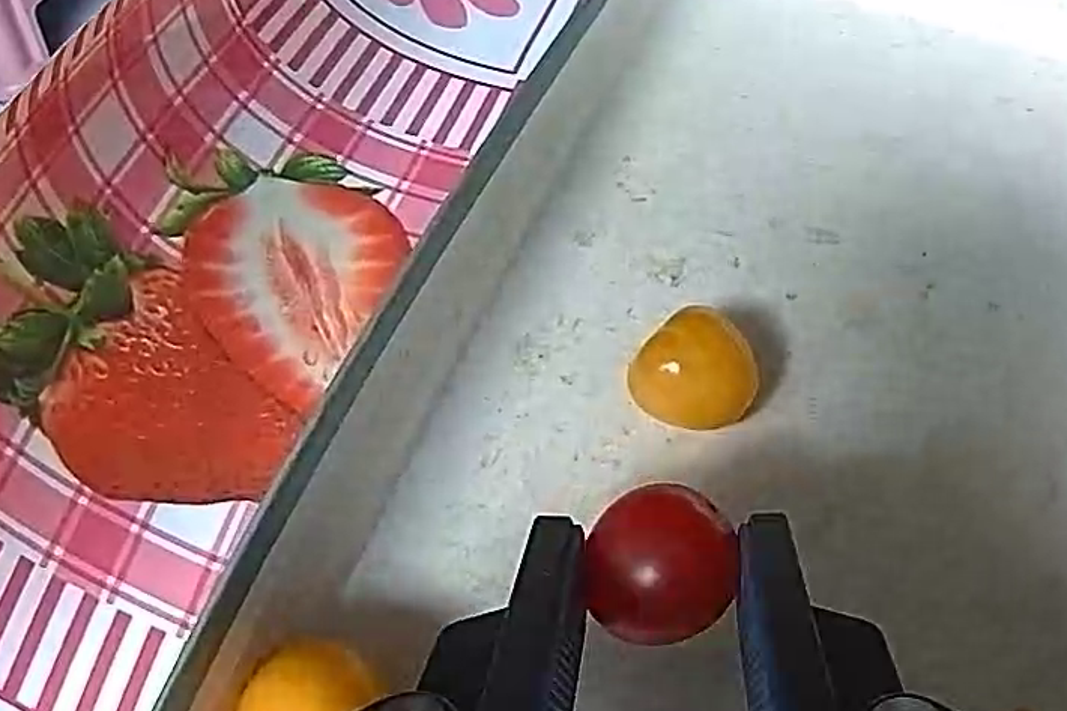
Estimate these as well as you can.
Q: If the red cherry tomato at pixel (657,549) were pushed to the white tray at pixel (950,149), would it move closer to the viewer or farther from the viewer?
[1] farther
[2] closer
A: 1
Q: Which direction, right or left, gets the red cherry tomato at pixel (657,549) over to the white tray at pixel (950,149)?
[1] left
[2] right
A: 2
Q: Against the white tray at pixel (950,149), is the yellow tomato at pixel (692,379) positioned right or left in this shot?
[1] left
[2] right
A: 1
